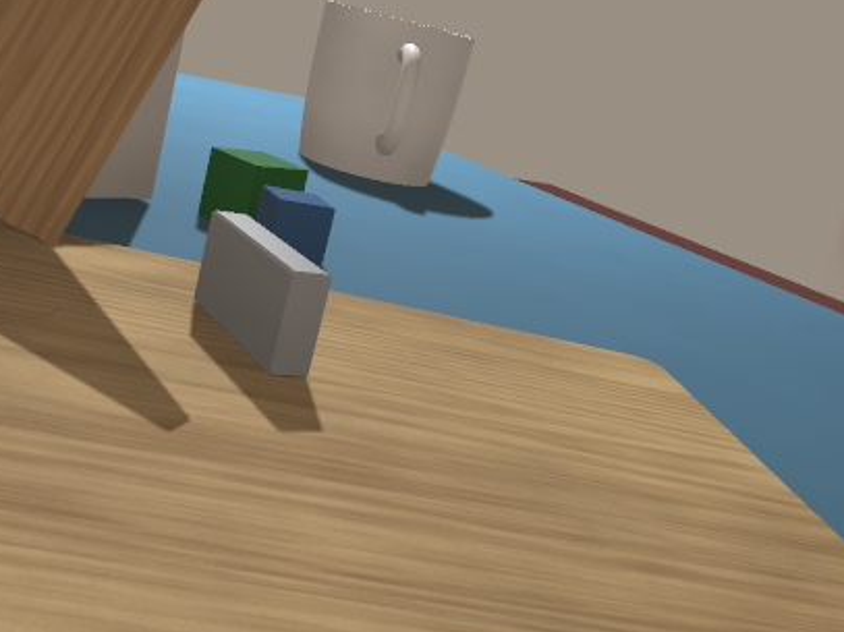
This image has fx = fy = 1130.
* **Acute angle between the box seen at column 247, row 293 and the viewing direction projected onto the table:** 35 degrees
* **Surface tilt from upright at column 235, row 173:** 1 degree
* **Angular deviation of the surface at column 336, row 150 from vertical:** 7 degrees
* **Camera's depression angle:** 14 degrees
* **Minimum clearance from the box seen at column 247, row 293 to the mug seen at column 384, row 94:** 295mm
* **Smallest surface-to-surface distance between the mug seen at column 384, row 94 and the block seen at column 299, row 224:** 189mm
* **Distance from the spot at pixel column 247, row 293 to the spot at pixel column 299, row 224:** 117mm
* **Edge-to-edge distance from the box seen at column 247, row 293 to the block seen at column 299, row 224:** 78mm
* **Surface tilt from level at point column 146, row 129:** 90 degrees
